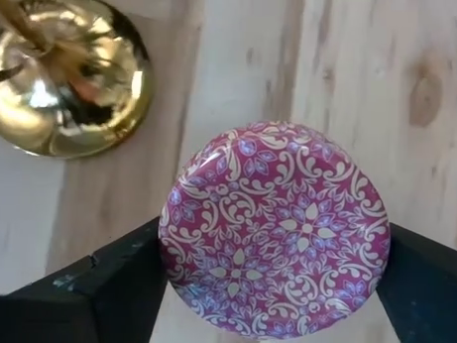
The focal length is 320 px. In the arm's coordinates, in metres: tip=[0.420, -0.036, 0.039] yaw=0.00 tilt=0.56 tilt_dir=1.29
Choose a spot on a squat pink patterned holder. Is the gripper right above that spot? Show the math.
Squat pink patterned holder: at (273, 230)
Where the gripper would land: (270, 237)
Error right in the image ~ -0.006 m
Error up in the image ~ 0.001 m
Image right, in the arm's axes = (cos(yaw), sin(yaw)) = (cos(0.00), sin(0.00)) = (1.000, 0.000)
Image up, in the arm's axes = (-sin(yaw), cos(yaw)) = (0.000, 1.000)
Move = error right * image right + error up * image up = -0.006 * (1.000, 0.000) + 0.001 * (0.000, 1.000) = (-0.006, 0.001) m
Goal = tip + move = (0.420, -0.036) + (-0.006, 0.001) = (0.414, -0.035) m
Distance to move = sqrt((-0.006)**2 + 0.001**2) = 0.006 m
Lined up (within 0.02 m)? 0.006 < 0.02, so yes
